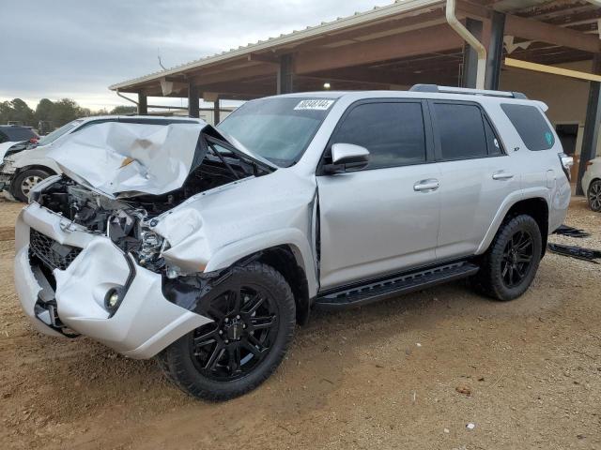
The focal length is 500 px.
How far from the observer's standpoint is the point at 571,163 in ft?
17.7

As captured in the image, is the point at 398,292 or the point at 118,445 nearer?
the point at 118,445

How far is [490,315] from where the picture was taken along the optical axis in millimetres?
4645

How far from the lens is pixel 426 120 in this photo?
4156 millimetres

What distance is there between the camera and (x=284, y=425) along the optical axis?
2.89 m

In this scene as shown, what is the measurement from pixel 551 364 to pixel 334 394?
5.62ft

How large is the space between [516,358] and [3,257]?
19.3 ft

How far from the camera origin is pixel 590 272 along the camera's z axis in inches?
237

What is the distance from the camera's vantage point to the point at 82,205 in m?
3.25

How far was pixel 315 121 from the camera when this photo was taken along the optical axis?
3.65 metres

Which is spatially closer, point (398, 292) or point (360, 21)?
point (398, 292)

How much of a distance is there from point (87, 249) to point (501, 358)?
3.01 meters

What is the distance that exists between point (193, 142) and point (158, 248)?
67cm

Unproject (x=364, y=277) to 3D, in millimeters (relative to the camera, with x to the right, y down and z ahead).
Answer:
(484, 400, 3773)

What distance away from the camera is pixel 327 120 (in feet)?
11.8

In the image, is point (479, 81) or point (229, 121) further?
point (479, 81)

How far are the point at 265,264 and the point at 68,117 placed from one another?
149ft

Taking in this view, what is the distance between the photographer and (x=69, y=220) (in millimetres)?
3227

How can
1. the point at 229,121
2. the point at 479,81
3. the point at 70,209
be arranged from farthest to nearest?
the point at 479,81, the point at 229,121, the point at 70,209

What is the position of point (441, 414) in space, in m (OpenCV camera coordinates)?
(0.85, 1.15, 3.02)

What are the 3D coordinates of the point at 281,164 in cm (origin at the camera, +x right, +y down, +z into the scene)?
(-13, -42, 346)

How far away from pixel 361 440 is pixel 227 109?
26.8 metres

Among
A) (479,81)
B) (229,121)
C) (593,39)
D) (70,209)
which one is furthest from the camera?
(593,39)
